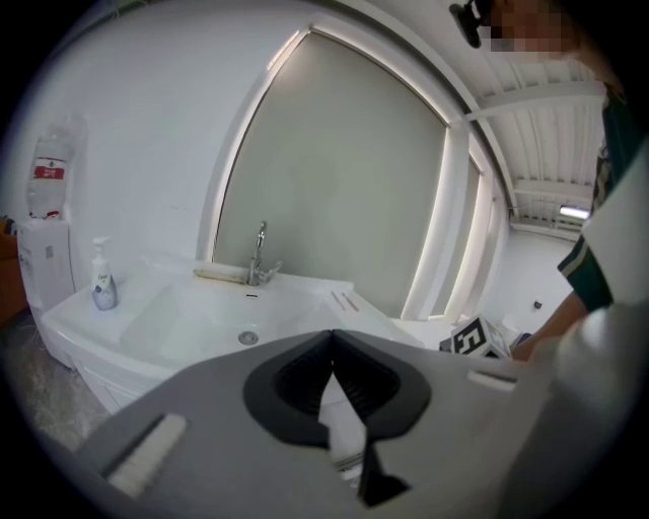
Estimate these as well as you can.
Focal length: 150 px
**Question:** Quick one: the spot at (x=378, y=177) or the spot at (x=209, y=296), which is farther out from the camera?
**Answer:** The spot at (x=378, y=177).

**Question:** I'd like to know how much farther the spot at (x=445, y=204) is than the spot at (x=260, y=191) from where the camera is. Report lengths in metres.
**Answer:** 0.425 meters.

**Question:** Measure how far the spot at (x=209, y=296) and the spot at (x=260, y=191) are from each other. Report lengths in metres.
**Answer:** 0.521 meters.

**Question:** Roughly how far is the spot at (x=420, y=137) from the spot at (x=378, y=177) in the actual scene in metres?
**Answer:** 0.645 meters.

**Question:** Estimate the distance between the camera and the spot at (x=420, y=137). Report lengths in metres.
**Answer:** 0.935 meters.

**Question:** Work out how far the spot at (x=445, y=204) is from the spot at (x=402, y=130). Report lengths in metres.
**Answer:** 0.718 meters.

